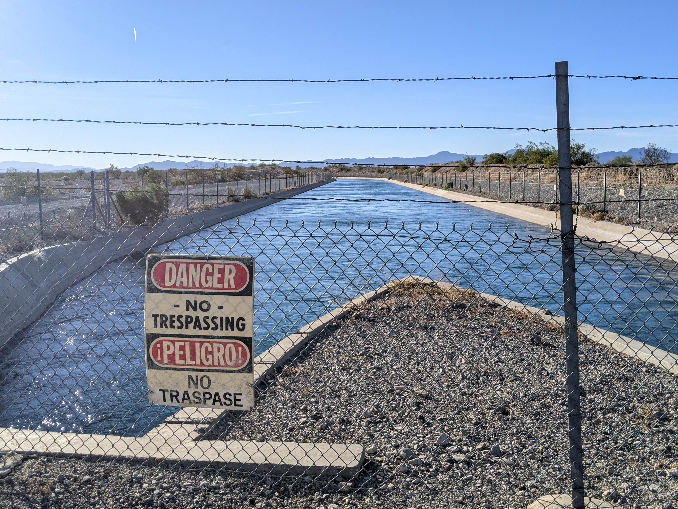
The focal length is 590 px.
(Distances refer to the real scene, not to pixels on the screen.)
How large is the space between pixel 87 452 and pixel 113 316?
7.91 m

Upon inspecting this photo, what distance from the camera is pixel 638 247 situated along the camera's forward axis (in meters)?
20.9

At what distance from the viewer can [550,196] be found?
41.3 metres

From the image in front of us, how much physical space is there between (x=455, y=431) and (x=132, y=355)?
18.2ft

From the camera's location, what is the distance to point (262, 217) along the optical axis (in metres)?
36.9

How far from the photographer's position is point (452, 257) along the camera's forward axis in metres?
17.7

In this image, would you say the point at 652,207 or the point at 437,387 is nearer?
the point at 437,387

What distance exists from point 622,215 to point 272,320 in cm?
2105

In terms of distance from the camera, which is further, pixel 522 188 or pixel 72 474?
pixel 522 188

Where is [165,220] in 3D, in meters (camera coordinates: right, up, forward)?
(-6.11, 1.19, 20.83)

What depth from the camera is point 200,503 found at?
397cm

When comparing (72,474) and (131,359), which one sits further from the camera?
(131,359)

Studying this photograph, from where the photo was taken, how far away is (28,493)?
157 inches

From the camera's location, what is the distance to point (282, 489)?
417 centimetres

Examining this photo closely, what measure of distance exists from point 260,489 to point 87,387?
14.3 feet

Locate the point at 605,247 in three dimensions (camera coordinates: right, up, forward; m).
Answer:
(10.30, 0.28, 22.77)

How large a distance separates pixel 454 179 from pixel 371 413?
228 ft

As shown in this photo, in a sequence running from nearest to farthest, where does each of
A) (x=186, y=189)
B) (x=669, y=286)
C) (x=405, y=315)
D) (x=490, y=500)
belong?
(x=490, y=500) < (x=405, y=315) < (x=669, y=286) < (x=186, y=189)

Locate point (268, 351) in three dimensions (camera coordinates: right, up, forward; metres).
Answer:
(-0.89, -1.23, 7.50)

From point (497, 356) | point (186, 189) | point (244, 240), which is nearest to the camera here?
point (497, 356)

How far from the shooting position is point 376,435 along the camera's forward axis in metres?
5.18

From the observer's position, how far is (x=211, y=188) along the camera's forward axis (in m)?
60.0

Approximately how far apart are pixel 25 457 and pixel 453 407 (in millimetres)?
3735
